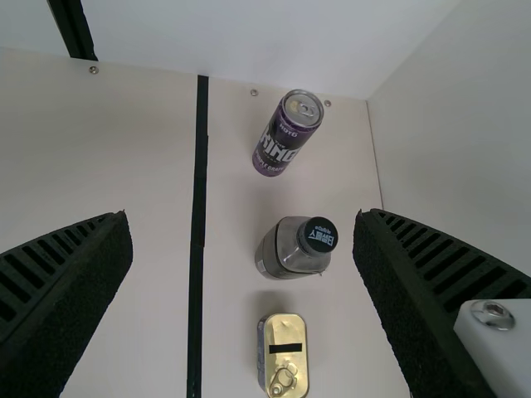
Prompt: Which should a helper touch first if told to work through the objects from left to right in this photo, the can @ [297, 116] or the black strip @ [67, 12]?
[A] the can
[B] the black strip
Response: B

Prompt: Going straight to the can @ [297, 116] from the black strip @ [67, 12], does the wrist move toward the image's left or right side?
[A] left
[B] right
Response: B

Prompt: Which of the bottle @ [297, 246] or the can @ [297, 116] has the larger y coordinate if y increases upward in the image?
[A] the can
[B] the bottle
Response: A

